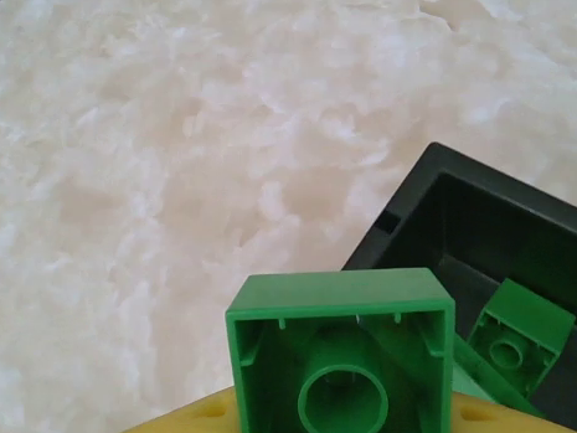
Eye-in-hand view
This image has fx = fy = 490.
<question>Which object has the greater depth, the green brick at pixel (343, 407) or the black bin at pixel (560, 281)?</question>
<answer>The black bin.</answer>
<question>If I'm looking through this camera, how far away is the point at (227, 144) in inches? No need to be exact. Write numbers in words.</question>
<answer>Twelve inches.</answer>
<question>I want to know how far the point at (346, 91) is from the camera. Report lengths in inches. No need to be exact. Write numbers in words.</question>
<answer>Eleven inches.</answer>
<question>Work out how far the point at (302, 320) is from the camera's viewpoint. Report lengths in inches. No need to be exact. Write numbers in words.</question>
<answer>Three inches.</answer>
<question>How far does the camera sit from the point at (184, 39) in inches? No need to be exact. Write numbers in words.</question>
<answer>Fourteen inches.</answer>
